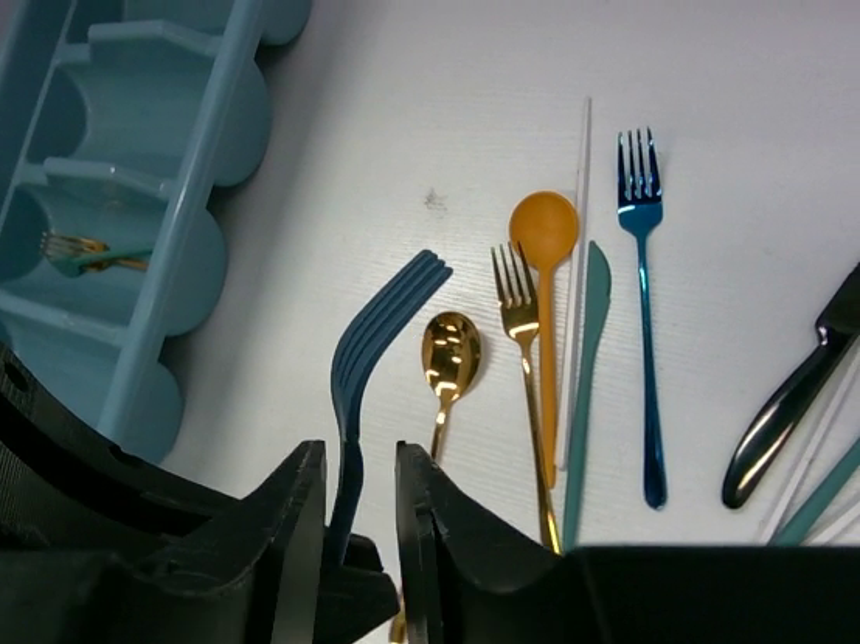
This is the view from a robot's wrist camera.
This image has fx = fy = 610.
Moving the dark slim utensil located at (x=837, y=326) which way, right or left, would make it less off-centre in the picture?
Left

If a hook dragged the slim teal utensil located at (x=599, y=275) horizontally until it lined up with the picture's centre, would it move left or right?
Left

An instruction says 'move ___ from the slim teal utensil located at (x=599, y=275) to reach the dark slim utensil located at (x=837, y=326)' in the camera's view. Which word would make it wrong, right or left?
Left

